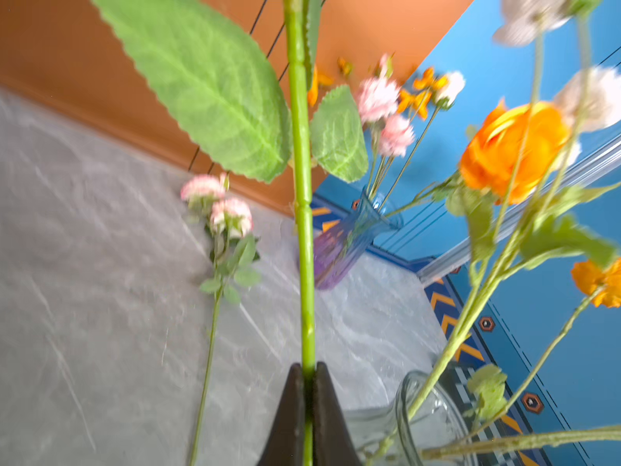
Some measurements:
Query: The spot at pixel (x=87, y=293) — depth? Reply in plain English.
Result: Measured from the camera, the spot at pixel (x=87, y=293) is 315 millimetres away.
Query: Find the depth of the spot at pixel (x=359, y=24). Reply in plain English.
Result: The spot at pixel (x=359, y=24) appears at a camera distance of 424 millimetres.
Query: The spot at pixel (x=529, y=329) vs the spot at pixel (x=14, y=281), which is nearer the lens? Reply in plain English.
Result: In the comparison between the spot at pixel (x=529, y=329) and the spot at pixel (x=14, y=281), the closer to the camera is the spot at pixel (x=14, y=281).
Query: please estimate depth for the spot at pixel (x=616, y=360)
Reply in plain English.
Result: The camera is separated from the spot at pixel (x=616, y=360) by 591 millimetres.
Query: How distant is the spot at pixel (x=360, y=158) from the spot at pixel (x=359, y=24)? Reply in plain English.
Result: The estimated distance from the spot at pixel (x=360, y=158) to the spot at pixel (x=359, y=24) is 448 millimetres.
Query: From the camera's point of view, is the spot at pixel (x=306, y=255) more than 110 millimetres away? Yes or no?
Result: no
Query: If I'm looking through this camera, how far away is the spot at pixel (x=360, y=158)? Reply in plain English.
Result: The z-distance from the camera to the spot at pixel (x=360, y=158) is 94 millimetres.
